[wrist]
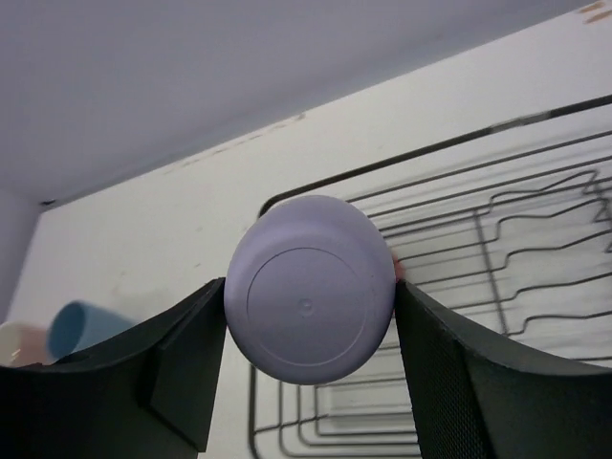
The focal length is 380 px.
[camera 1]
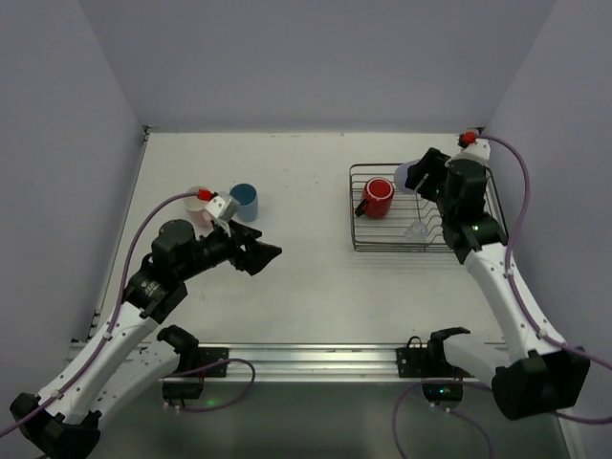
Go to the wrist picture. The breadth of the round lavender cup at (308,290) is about fifty-four millimetres.
